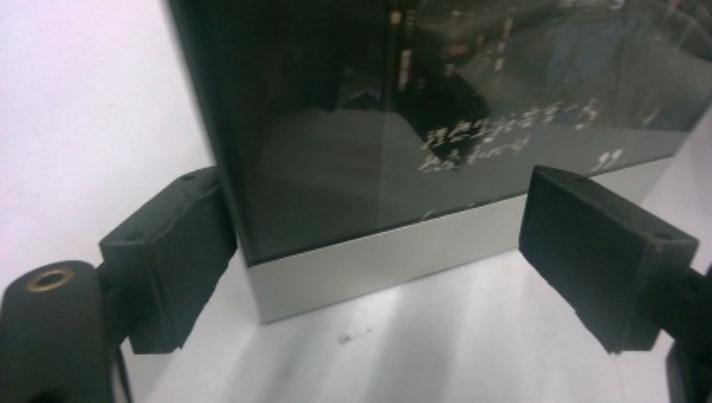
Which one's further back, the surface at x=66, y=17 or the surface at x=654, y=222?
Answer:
Looks like the surface at x=66, y=17.
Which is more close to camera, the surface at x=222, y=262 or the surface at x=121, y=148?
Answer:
Closer: the surface at x=222, y=262
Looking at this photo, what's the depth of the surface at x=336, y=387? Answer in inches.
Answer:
It's about 4.2 inches away.
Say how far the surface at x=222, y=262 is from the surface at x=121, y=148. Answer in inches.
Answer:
approx 3.9 inches
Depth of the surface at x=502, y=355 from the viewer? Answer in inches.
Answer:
Around 4.5 inches.
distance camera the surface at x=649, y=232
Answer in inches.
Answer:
It's 2.5 inches away.
